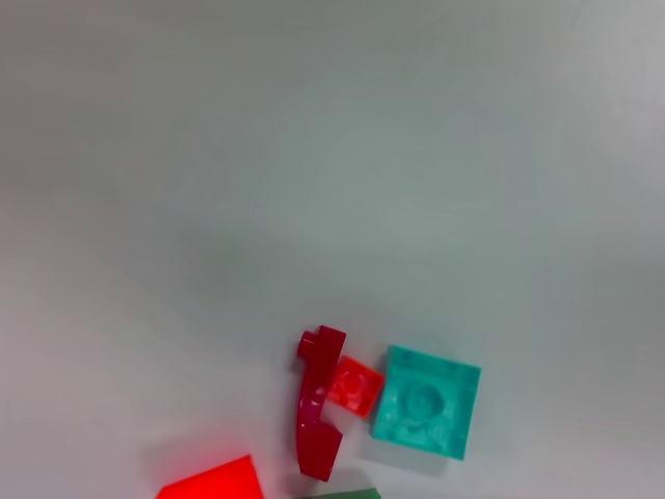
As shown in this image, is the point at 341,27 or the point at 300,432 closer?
the point at 300,432

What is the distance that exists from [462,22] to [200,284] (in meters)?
0.14

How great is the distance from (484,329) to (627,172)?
0.08 meters

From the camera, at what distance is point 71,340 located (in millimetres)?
216

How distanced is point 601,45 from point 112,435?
23.4cm

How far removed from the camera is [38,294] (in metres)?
0.22

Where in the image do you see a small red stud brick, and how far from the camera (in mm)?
(351, 388), 213 mm

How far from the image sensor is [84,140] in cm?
22.7

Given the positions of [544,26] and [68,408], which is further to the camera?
[544,26]

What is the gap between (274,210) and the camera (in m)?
0.23

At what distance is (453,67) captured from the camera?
0.24 m

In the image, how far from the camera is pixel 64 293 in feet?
0.72

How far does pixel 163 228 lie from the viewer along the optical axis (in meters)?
0.23

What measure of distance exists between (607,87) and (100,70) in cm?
19.3

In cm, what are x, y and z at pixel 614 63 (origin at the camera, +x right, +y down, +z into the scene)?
(11.4, -7.5, 25.3)

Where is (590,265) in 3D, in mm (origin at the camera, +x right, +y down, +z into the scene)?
(99, 5, 240)

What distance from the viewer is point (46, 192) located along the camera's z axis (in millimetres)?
222

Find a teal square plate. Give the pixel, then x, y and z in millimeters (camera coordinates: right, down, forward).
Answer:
[427, 400], at (35, 50, 217)
